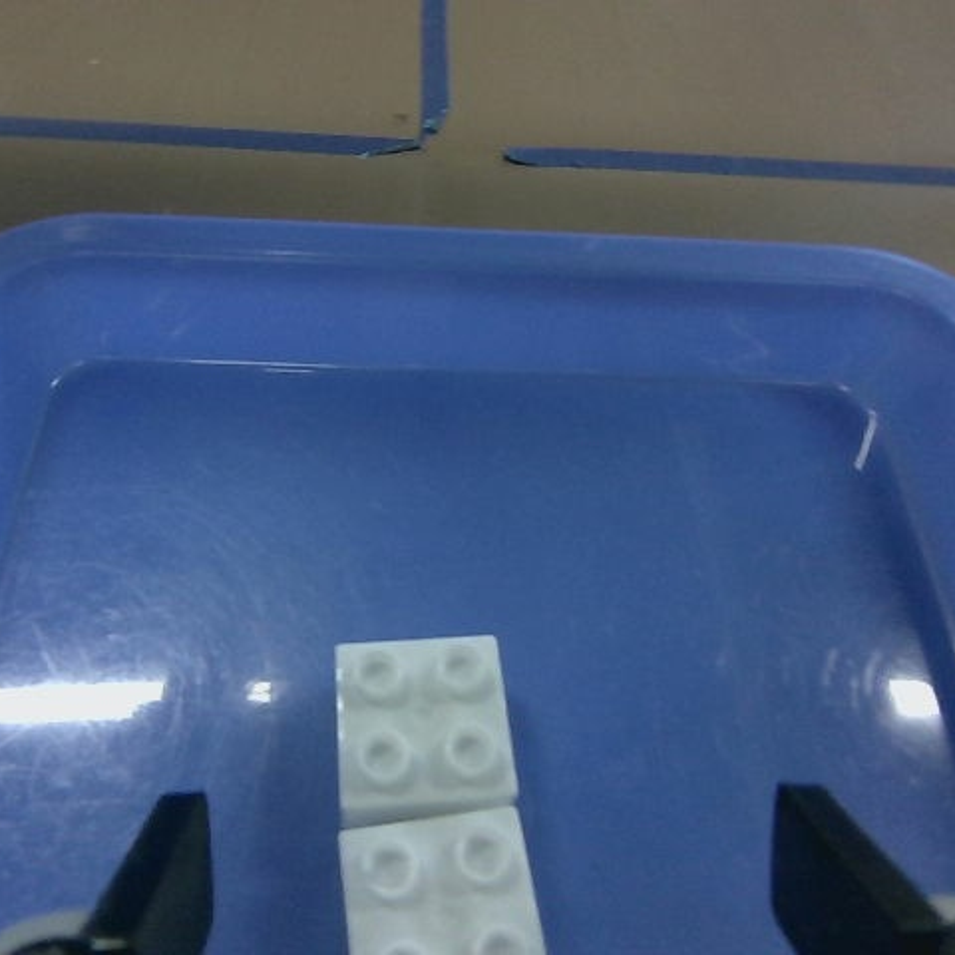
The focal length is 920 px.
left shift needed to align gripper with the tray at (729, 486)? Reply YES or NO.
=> NO
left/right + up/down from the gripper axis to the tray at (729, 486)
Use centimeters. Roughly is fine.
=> 7 cm to the right / 5 cm up
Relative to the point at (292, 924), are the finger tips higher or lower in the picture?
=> higher
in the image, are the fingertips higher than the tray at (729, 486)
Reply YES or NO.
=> NO
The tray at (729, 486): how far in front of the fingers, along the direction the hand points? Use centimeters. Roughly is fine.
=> 8 cm
